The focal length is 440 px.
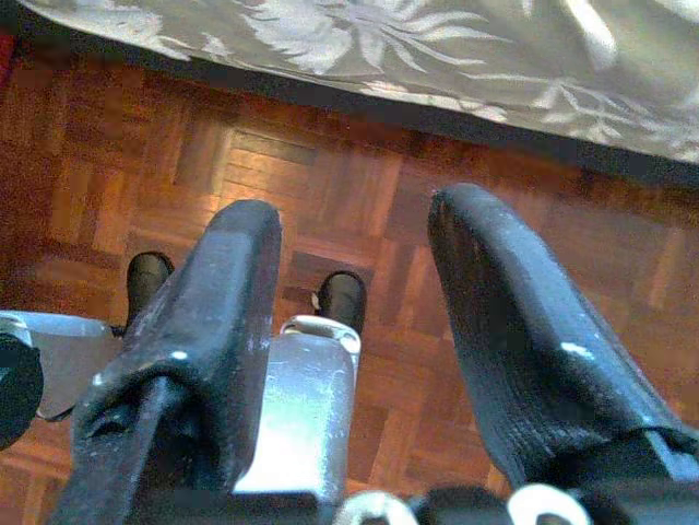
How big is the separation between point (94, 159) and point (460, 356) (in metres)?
0.74

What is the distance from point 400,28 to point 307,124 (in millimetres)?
324

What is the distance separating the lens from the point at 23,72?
0.66m

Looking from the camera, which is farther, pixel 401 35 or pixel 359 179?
pixel 359 179

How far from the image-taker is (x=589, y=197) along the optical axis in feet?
2.20

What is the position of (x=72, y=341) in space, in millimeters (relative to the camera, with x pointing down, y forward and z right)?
(76, 409, -255)

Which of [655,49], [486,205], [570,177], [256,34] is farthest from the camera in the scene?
[570,177]

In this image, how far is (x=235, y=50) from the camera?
43.5 cm

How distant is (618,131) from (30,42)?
817 millimetres

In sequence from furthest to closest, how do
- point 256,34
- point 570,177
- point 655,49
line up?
point 570,177, point 256,34, point 655,49

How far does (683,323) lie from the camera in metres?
0.69

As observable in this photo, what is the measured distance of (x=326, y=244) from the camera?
0.68m

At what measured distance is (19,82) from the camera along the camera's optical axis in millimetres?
664

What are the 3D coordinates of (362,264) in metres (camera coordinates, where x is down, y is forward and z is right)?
(0.006, 0.681, 0.026)

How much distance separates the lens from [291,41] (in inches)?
15.59

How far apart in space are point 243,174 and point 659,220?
2.134 ft

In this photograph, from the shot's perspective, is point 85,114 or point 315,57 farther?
point 85,114

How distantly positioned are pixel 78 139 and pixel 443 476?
792 millimetres

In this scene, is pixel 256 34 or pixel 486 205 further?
pixel 256 34

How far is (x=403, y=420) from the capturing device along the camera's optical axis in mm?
706

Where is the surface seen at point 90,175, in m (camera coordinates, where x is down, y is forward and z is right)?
(-0.132, 0.674, -0.395)

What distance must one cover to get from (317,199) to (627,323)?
53.2 centimetres

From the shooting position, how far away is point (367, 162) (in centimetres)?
66.2
